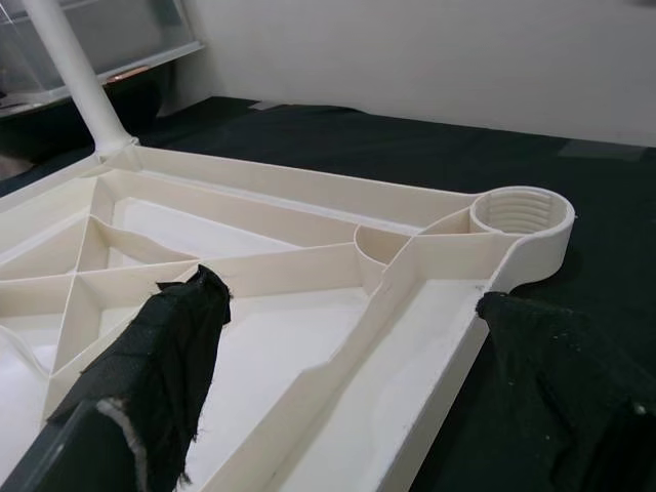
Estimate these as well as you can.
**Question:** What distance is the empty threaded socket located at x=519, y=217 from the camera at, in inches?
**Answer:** Estimated at 10.5 in.

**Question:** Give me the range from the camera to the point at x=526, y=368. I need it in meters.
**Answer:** Looks like 0.083 m.

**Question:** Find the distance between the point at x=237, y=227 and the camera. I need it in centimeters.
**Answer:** The depth is 34.6 cm.

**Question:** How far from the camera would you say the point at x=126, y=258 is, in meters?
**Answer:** The depth is 0.337 m.

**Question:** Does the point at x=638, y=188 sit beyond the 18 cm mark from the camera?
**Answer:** Yes

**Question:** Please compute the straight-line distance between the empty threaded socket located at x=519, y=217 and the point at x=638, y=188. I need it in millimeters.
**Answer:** Roughly 107 mm.

